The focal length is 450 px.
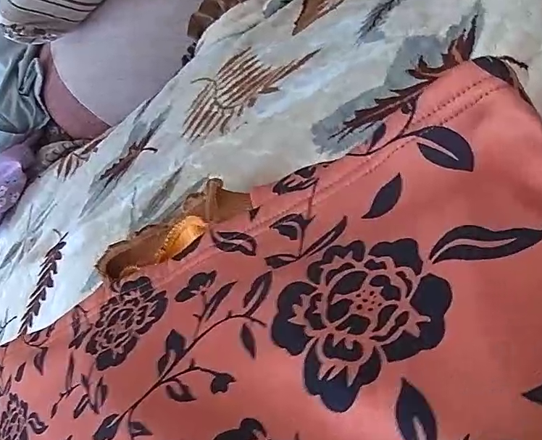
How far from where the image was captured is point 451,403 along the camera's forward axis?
0.119 meters

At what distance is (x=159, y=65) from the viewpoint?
625 millimetres

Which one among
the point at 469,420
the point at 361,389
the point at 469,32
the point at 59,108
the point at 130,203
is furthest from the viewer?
the point at 59,108

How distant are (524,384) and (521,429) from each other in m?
0.013

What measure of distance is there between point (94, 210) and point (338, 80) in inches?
12.05

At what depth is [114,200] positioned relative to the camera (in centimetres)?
46.0

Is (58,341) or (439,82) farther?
(58,341)

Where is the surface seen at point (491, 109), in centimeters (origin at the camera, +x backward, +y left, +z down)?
(-16.7, -8.9, -5.1)

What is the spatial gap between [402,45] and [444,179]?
166 millimetres

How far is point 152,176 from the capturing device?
42.9 cm

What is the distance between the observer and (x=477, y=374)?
0.119 metres

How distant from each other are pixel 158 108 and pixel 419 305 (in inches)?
18.62

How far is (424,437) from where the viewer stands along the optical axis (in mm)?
119

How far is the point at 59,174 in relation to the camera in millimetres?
692

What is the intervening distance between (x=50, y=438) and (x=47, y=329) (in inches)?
4.34

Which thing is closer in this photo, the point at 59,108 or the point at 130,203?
the point at 130,203

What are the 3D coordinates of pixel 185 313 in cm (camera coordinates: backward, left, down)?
(-23.6, 4.7, 5.0)

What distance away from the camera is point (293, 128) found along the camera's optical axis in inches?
12.81

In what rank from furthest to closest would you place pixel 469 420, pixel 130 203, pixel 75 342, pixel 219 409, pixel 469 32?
pixel 130 203
pixel 75 342
pixel 469 32
pixel 219 409
pixel 469 420

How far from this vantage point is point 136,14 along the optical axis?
0.586 metres

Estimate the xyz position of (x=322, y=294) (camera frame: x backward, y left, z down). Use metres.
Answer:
(-0.181, -0.021, 0.031)

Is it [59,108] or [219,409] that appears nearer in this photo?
[219,409]

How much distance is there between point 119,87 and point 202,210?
44.3 centimetres
